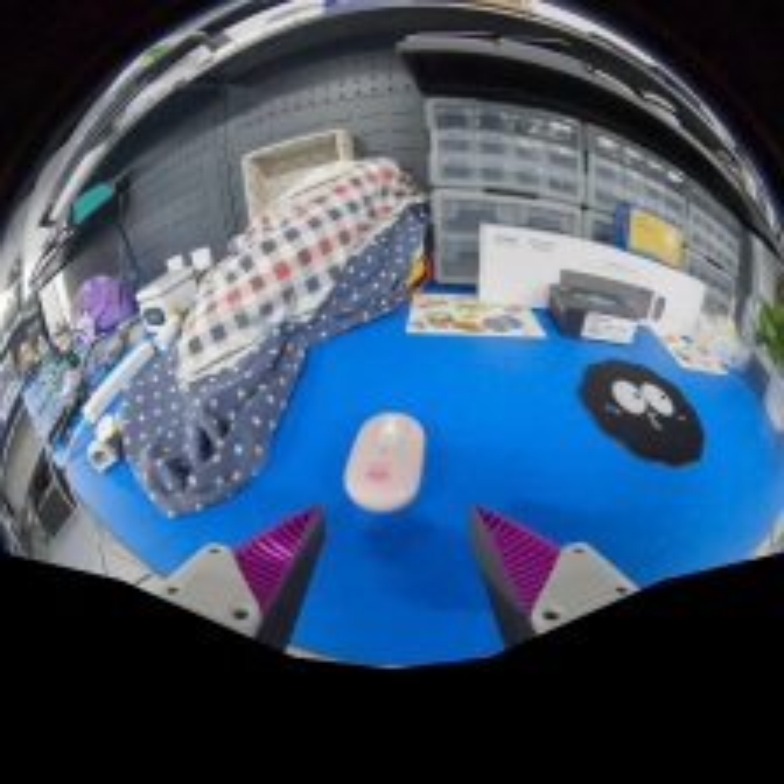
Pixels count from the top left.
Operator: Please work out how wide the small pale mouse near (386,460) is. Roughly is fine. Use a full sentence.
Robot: The small pale mouse near (386,460) is approximately 6 centimetres in width.
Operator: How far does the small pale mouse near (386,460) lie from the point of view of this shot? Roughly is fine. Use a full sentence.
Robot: Relative to the camera, the small pale mouse near (386,460) sits at a depth of 23 centimetres.
